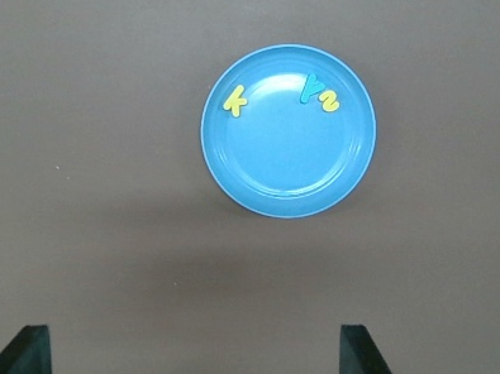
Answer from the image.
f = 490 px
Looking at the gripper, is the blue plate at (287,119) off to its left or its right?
right
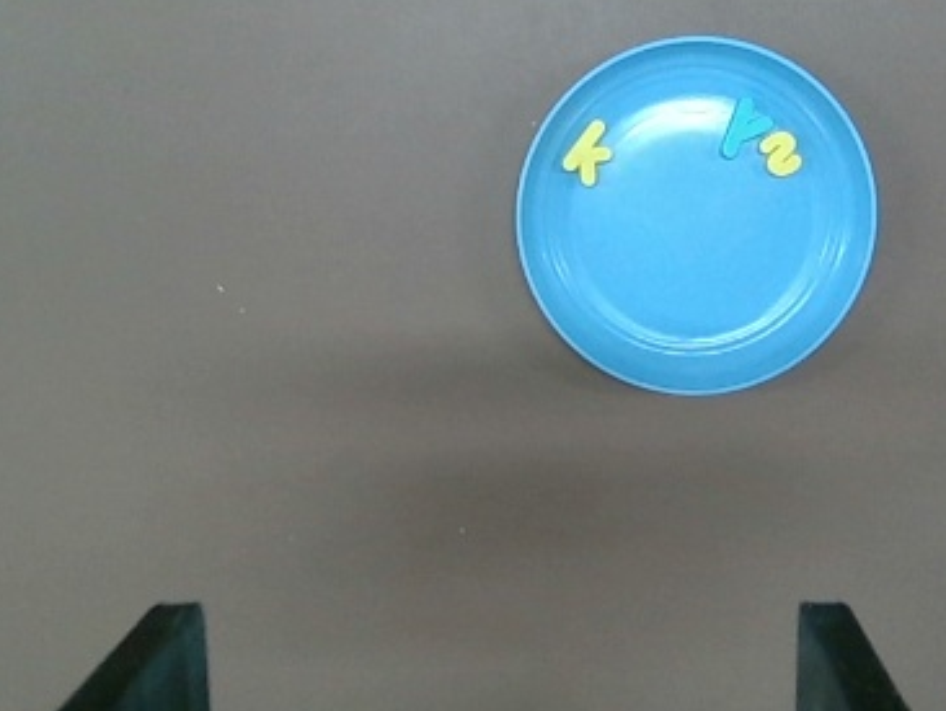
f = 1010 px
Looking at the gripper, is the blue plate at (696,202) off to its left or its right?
right
